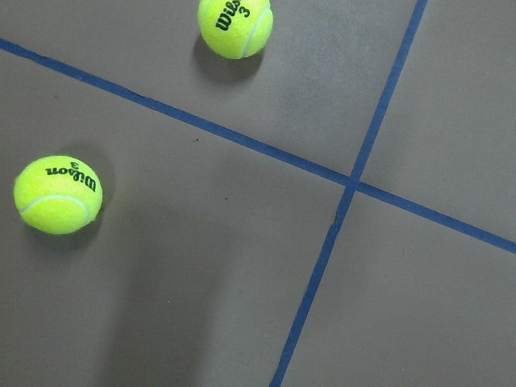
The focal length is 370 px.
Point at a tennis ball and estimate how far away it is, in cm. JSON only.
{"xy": [58, 189], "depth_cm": 30.2}
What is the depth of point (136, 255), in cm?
35.9
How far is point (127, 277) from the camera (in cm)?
35.7
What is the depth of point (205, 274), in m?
0.36
